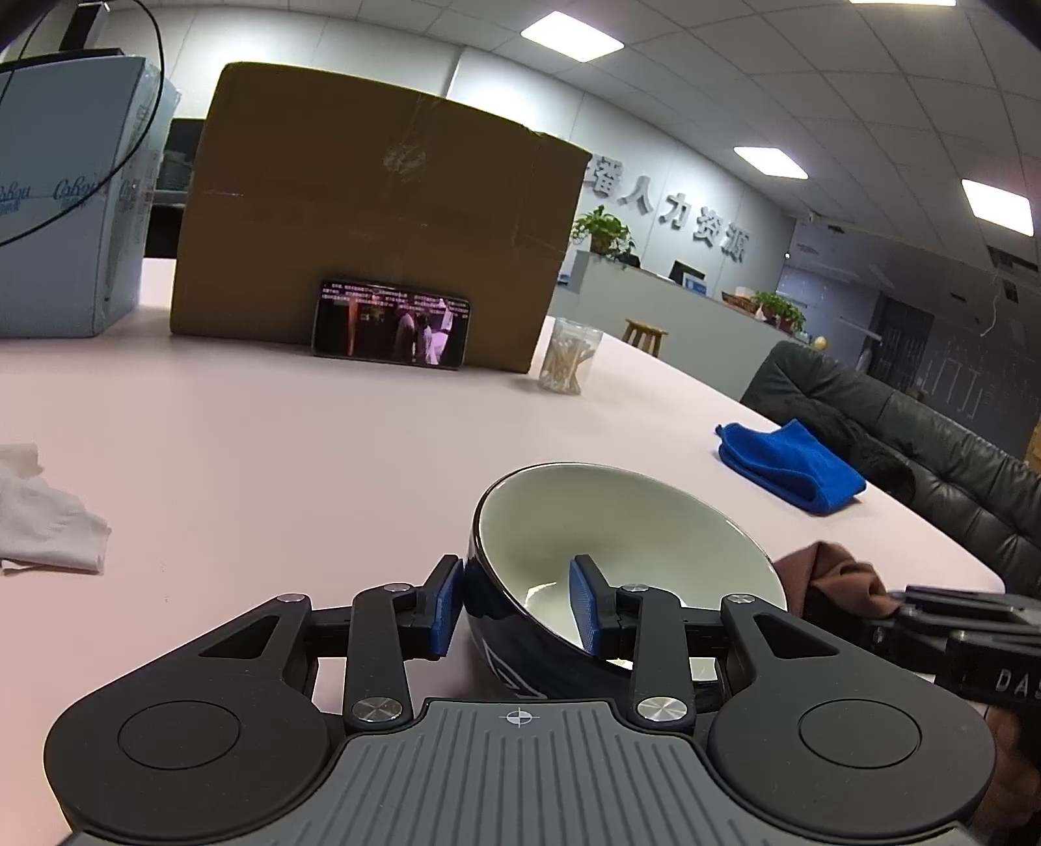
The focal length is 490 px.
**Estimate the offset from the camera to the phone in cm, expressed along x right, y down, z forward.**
(-15.6, -12.8, 45.9)

